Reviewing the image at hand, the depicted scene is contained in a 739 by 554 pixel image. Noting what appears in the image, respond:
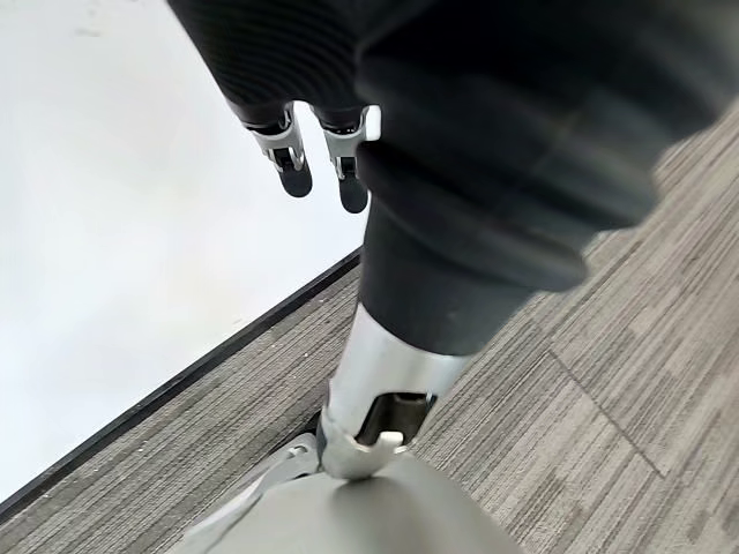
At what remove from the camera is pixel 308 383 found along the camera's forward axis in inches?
21.73

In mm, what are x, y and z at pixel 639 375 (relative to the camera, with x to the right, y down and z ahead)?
(494, 151, 687)

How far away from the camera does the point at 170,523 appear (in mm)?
467

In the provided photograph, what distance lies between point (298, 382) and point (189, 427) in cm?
15.5

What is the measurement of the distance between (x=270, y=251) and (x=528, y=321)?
47.0cm

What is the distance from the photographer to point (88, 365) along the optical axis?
0.43m

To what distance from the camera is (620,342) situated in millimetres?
700

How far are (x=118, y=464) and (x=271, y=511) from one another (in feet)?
1.60

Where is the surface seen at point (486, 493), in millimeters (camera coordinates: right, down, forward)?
(168, 306, 562)

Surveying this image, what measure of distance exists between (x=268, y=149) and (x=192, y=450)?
48.4cm

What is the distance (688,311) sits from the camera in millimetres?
761

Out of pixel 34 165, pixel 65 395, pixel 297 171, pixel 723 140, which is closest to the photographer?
pixel 297 171

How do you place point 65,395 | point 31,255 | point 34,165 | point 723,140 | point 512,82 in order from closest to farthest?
point 512,82
point 34,165
point 31,255
point 65,395
point 723,140

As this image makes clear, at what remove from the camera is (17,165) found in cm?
27.9

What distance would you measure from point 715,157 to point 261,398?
1.21 m

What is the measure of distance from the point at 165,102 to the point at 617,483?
82.0cm

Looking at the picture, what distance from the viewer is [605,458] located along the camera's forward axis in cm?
62.4

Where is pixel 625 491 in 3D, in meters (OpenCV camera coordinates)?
(0.420, 0.332, 0.615)

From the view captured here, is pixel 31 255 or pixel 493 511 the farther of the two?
pixel 493 511

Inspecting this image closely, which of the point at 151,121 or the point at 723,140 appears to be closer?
the point at 151,121

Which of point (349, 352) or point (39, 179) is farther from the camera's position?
point (39, 179)

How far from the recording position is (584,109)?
4.7cm

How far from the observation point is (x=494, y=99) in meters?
0.05
